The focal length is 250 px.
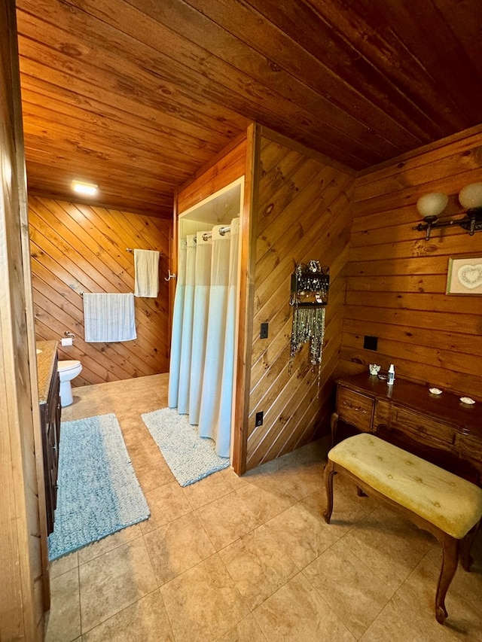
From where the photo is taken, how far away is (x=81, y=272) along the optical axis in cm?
322

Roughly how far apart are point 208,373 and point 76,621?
1.48 meters

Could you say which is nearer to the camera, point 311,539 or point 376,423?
point 311,539

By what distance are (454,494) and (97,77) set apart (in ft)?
8.93

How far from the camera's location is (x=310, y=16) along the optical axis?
0.95 m

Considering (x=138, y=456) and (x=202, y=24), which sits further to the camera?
(x=138, y=456)

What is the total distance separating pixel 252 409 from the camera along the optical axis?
1.87 metres

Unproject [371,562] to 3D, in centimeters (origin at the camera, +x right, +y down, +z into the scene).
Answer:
(69, 128, 131)

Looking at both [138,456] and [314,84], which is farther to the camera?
[138,456]

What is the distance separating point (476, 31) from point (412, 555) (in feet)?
8.21

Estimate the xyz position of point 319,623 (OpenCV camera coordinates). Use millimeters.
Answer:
(337, 1298, 1058)

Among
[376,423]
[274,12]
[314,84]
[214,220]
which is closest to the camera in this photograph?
[274,12]

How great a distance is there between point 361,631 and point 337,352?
1741 mm

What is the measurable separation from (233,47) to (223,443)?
2.45 metres

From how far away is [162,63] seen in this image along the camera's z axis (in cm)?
118

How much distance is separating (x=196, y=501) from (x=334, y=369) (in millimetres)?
1595

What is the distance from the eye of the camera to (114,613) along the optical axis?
107 cm

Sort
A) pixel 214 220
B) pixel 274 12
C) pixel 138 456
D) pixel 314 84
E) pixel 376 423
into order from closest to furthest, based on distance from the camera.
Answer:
1. pixel 274 12
2. pixel 314 84
3. pixel 376 423
4. pixel 138 456
5. pixel 214 220

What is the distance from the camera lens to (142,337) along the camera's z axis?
3.78 meters

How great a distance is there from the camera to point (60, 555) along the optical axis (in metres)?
1.29

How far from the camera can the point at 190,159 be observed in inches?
83.1

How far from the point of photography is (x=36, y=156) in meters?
2.12

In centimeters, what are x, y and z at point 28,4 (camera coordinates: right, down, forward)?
(-81, -121, 94)
